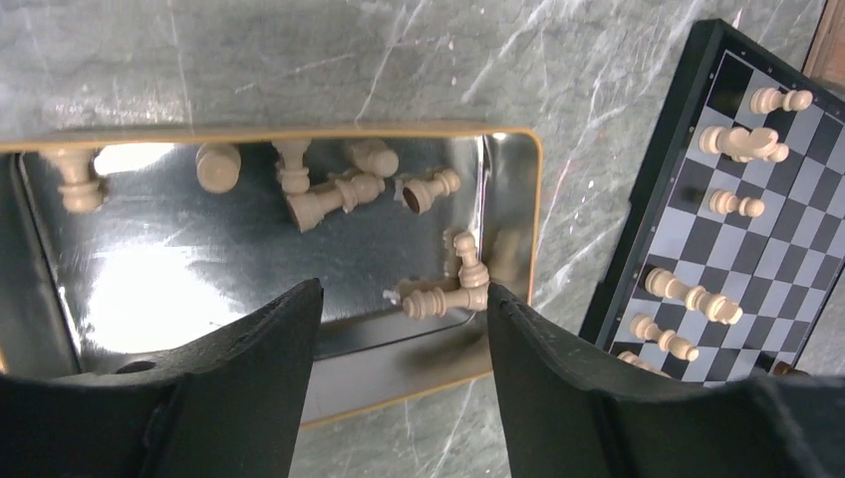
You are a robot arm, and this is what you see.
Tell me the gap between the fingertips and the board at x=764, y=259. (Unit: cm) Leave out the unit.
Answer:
33.1
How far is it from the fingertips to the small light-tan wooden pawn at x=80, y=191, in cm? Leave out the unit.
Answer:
11.8
